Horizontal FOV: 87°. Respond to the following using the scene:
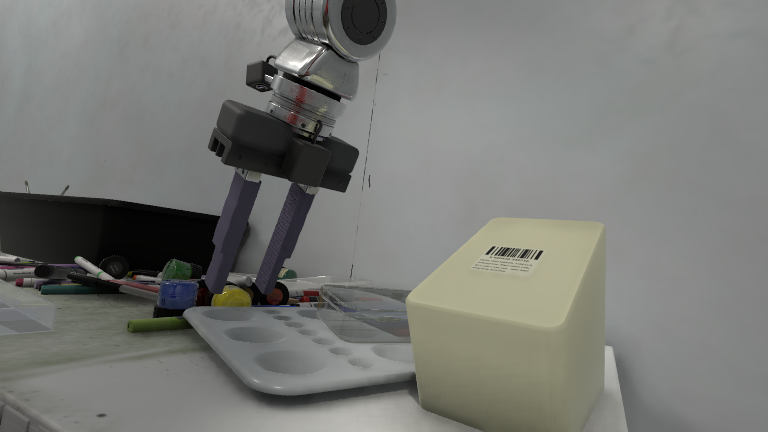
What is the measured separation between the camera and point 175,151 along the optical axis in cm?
101.3

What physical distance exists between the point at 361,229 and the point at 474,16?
0.410 meters

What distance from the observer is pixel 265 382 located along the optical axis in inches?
8.52

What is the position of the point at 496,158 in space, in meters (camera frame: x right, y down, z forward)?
(0.175, -0.090, 0.629)

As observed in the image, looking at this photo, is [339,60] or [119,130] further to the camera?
[119,130]

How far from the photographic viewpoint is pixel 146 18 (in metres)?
1.157

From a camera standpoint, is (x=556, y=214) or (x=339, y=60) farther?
(x=556, y=214)

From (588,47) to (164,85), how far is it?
3.317ft

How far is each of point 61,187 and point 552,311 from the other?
1.533m

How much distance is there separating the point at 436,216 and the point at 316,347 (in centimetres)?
40.3

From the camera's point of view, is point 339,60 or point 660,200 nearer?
point 339,60

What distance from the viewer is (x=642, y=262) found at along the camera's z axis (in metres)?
0.521

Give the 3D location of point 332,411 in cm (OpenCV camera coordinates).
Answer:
(-2.8, 10.5, 21.7)

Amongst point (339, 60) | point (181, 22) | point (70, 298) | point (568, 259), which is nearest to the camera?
point (568, 259)

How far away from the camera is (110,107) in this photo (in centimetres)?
118.7

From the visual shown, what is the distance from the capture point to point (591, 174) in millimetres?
563

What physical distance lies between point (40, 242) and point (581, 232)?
34.16 inches

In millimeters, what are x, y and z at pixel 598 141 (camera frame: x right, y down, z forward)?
(300, -104, 564)

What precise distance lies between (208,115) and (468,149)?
0.657 m

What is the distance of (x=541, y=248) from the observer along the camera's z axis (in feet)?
0.849

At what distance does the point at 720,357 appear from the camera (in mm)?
473

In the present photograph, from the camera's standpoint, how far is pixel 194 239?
0.746m

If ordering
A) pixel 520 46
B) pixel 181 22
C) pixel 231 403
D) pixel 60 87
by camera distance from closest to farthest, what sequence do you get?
pixel 231 403 < pixel 520 46 < pixel 181 22 < pixel 60 87
